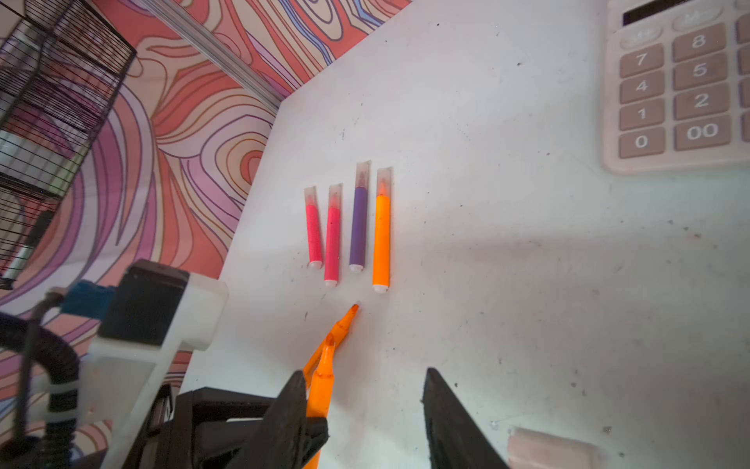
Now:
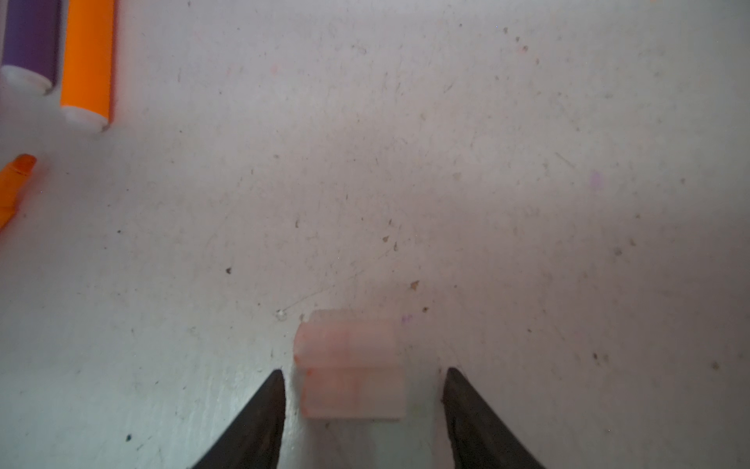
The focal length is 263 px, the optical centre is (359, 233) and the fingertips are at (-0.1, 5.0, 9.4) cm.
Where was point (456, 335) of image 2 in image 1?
out of view
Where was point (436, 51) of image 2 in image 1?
[602, 240]
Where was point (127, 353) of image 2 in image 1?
[400, 423]
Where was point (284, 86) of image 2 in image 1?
[483, 268]
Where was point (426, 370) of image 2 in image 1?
out of view
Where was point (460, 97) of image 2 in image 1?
[630, 276]
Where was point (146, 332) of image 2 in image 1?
[410, 413]
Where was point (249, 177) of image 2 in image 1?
[465, 325]
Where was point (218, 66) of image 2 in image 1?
[442, 256]
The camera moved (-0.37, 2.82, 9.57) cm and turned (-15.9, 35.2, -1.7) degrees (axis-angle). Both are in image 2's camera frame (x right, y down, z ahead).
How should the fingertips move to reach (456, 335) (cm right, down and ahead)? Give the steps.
Match in image 1: out of view, so can't triangulate
Estimated depth: about 10.0 cm
Right of the camera: about 3.7 cm
Down from the camera: about 3.6 cm
From the fingertips = (right, down, depth) - fingertips = (3.7, 3.6, 10.0) - (-0.1, 5.0, 9.4) = (3.8, -1.4, 0.6) cm
Between the fingers? maybe
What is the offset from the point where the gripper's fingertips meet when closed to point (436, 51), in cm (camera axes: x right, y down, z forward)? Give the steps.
Match in image 1: (602, 240)
Lens distortion: small, but non-square pixels can throw off triangulation
Estimated depth: about 11.4 cm
Right of the camera: about 3.4 cm
Down from the camera: about -7.4 cm
From the fingertips = (right, down, depth) - fingertips = (3.4, -7.4, 11.4) - (-0.1, 5.0, 9.4) = (3.5, -12.4, 2.0) cm
Between the fingers? no
